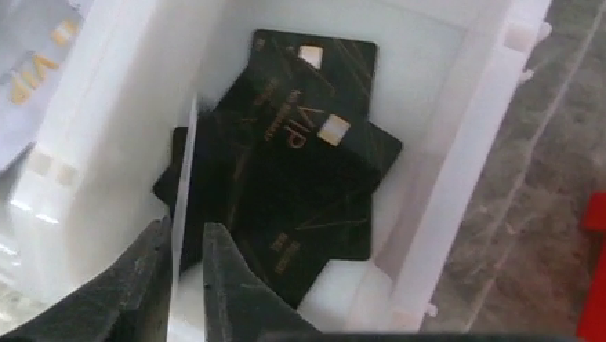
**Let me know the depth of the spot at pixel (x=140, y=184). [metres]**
approximately 0.240 m

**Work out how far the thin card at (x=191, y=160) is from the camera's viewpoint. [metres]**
approximately 0.256 m

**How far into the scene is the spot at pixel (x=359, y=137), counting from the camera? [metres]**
approximately 0.254 m

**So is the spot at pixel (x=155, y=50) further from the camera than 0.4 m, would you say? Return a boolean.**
false

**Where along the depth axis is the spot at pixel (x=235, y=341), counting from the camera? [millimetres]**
approximately 74 mm

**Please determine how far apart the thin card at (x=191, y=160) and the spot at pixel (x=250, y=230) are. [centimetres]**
approximately 4.0 cm

